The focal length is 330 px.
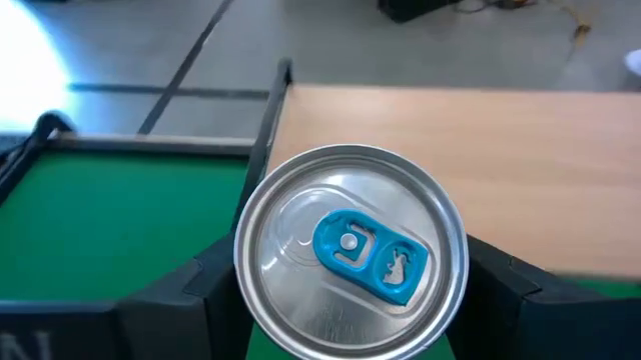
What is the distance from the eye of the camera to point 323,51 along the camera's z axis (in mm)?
2108

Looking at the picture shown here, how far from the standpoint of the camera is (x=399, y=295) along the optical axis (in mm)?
67

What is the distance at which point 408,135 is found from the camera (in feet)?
1.04

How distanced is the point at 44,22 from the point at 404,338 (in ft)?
11.81

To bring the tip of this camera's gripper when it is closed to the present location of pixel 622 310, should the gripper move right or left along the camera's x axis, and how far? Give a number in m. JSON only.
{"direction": "right", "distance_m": 0.028}

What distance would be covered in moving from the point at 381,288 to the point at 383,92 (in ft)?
1.04

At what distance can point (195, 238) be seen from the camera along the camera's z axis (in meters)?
0.43

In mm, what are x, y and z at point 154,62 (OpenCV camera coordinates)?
(-1089, -777, 2149)

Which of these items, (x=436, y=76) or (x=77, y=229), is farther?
(x=436, y=76)

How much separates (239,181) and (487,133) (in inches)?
12.88

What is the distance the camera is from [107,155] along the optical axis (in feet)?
1.72

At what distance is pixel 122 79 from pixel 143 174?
1.95 metres

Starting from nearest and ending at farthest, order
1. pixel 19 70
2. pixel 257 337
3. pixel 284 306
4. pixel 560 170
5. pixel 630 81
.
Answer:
1. pixel 284 306
2. pixel 560 170
3. pixel 257 337
4. pixel 630 81
5. pixel 19 70

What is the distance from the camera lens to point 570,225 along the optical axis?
0.839ft

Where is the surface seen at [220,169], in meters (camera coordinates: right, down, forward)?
(-0.148, -0.015, 0.493)

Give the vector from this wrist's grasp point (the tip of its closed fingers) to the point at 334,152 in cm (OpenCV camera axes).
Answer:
(-0.7, -2.5, -2.7)

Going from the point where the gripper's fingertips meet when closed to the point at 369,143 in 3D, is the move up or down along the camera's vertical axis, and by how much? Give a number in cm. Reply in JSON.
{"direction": "up", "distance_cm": 5.3}

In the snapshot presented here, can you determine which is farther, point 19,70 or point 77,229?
point 19,70

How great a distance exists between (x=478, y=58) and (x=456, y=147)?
199.4cm

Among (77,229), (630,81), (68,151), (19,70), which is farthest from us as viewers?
(19,70)

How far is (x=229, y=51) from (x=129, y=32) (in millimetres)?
887

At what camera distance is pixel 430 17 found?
225.8 centimetres

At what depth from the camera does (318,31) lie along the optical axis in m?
2.25

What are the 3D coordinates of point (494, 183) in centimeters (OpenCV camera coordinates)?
(15.4, 0.4, 28.4)

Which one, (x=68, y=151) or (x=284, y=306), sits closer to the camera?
(x=284, y=306)

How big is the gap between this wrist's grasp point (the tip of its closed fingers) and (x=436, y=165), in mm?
212

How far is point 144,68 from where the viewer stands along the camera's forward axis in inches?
83.44
